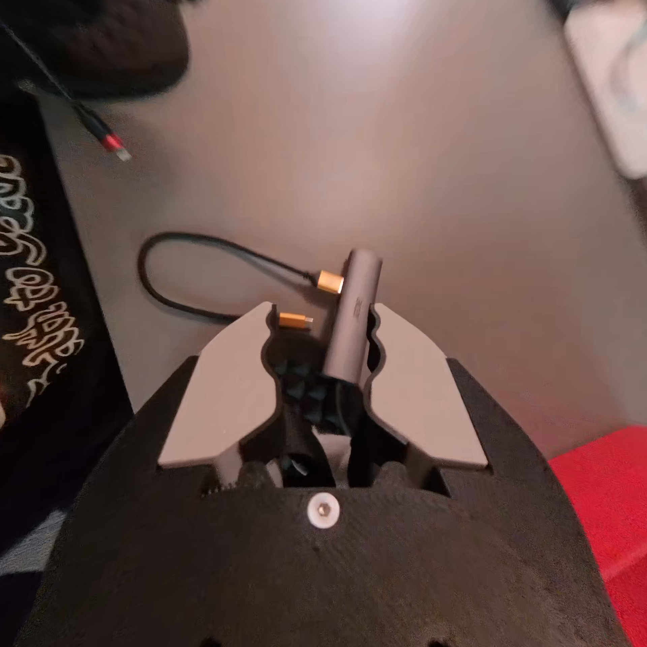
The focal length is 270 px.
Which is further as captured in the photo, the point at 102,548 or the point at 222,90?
the point at 222,90

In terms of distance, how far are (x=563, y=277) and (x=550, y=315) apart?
0.048 m

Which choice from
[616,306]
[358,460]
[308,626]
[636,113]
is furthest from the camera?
[636,113]

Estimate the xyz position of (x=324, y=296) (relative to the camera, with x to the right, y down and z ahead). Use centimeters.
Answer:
(0.1, -2.3, 22.8)

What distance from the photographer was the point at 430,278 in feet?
0.832

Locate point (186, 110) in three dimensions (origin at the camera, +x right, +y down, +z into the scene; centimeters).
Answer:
(-11.2, -17.4, 22.2)

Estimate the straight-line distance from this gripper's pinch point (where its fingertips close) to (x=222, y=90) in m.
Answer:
0.225

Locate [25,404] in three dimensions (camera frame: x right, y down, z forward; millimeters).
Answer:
(-189, 51, 172)

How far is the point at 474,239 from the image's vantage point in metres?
0.270

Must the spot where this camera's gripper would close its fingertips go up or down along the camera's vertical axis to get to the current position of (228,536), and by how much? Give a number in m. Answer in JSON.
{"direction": "down", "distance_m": 0.045}

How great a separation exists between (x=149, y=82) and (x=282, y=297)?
7.61 inches

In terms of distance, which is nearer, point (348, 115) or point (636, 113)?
point (348, 115)

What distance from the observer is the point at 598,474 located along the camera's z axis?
209mm

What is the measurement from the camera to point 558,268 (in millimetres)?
290

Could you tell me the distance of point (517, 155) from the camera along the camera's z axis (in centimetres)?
29.7

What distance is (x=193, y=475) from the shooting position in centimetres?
5.9

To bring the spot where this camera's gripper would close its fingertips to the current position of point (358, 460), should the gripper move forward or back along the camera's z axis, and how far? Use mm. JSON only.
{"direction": "forward", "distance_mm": 49}

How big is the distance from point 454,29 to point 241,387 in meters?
0.442

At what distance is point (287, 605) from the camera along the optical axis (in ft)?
0.130

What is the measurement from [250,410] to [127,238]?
0.198 meters

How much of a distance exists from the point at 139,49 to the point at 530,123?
387 mm

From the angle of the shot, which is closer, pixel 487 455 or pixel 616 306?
pixel 487 455

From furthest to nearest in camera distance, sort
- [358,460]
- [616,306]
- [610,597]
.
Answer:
[616,306]
[610,597]
[358,460]

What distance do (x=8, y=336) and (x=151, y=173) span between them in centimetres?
14.7

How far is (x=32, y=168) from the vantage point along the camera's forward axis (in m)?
0.198

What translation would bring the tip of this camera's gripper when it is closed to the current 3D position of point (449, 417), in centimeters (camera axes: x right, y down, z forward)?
(3.3, 3.3, -7.3)

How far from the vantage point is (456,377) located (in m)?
0.084
